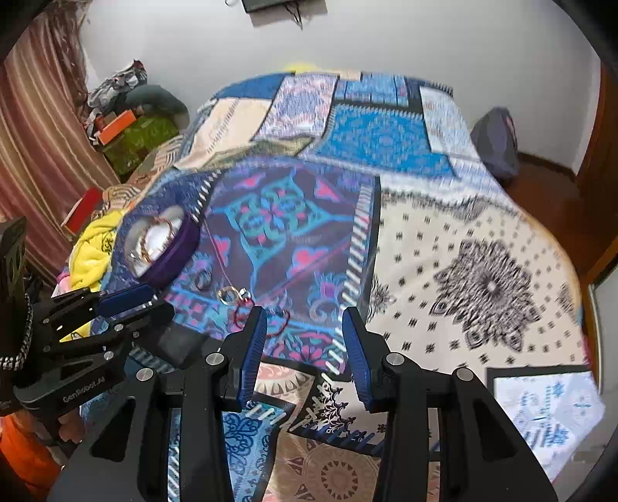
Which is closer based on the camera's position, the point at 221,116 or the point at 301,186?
the point at 301,186

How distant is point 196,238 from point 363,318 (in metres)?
0.198

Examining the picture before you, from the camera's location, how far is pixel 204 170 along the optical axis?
325mm

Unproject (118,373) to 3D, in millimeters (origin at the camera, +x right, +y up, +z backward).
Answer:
(-108, -70, -97)

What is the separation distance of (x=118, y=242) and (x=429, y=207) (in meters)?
0.443

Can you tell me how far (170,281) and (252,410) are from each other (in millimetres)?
164

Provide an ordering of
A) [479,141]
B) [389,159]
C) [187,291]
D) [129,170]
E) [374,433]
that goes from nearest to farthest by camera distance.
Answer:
[374,433], [187,291], [389,159], [479,141], [129,170]

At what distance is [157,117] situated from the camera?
4.094ft

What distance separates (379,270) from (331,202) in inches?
3.53

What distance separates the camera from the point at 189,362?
0.179 m

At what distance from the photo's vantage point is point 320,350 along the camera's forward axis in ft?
0.586

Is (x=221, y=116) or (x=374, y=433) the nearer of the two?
(x=374, y=433)

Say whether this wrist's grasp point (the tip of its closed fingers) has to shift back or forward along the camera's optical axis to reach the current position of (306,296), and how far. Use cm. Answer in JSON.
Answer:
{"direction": "forward", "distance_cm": 7.7}

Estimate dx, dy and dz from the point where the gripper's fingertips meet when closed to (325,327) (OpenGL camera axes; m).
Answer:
(0.019, -0.023, -0.062)

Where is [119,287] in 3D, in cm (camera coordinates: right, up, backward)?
(-23.3, -4.1, -24.0)

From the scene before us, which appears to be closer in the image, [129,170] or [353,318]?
[353,318]

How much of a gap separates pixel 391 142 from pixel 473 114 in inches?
46.01

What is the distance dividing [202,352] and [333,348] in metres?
0.114

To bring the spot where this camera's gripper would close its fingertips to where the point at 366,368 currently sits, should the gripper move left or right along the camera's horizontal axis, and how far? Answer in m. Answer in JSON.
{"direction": "right", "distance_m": 0.022}

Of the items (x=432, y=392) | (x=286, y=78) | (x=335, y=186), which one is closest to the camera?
(x=432, y=392)

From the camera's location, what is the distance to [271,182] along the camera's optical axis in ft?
0.885

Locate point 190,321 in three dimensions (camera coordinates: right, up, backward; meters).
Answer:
(-0.107, -0.064, -0.206)

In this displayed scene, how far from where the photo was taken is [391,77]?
0.512m

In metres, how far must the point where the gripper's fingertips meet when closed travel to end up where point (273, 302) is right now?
0.084

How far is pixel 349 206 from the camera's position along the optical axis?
0.232 meters

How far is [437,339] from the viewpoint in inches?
5.12

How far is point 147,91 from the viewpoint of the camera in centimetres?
103.7
